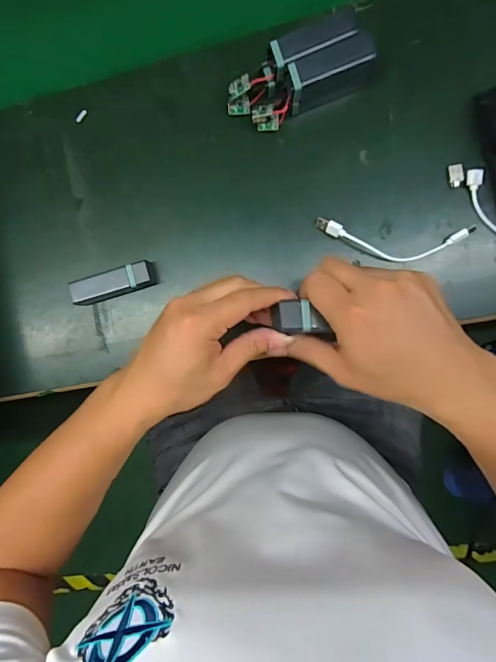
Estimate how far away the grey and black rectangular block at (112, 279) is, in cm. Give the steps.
Edges: (70, 297), (155, 270)
Actual span ≈ 9.7 cm
Span in pixels = sqrt((155 - 70)^2 + (297 - 270)^2) = 89 px
Focal length ≈ 400 px
Distance from the camera = focal length * actual span / span in pixels = 400 * 9.7 / 89 = 43.6 cm
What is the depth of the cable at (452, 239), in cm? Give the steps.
Edges: (315, 221), (474, 231)
Actual span ≈ 15.8 cm
Span in pixels = sqrt((474 - 315)^2 + (231 - 221)^2) = 159 px
Distance from the camera = focal length * actual span / span in pixels = 400 * 15.8 / 159 = 39.7 cm
